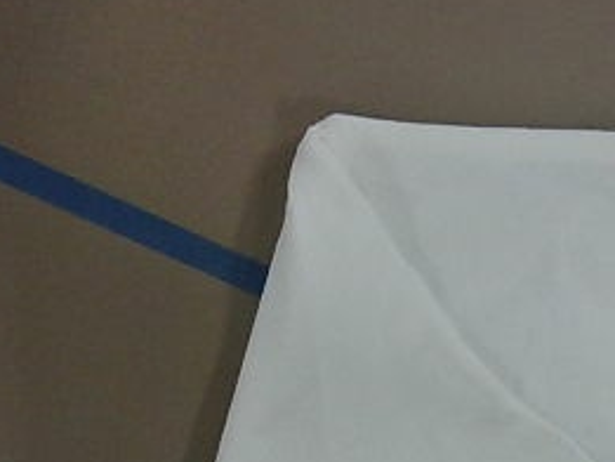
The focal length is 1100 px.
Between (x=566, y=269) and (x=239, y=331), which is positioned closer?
(x=239, y=331)

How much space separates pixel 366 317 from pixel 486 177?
0.054m

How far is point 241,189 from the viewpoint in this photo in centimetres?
29.3

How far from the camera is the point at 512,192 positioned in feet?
1.022

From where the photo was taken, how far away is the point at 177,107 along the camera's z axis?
29.4 centimetres

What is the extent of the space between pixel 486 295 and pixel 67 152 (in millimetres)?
117

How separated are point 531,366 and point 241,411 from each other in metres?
0.083

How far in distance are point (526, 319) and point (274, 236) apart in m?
0.075

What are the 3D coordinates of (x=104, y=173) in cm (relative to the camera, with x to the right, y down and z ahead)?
(-5.1, -1.4, 28.6)

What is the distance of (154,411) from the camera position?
10.89 inches

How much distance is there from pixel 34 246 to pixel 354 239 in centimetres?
8.2

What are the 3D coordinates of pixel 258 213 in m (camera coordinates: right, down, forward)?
(-0.013, -0.004, 0.293)

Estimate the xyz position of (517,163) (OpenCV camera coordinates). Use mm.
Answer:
(60, -19, 314)

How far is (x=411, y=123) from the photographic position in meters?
0.308

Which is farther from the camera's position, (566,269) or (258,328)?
(566,269)

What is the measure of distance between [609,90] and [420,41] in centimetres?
6.0

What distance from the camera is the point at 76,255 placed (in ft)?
0.919

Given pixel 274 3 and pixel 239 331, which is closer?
pixel 239 331

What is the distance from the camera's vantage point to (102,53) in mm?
292

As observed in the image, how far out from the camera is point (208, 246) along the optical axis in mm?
288

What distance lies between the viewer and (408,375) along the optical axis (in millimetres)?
293
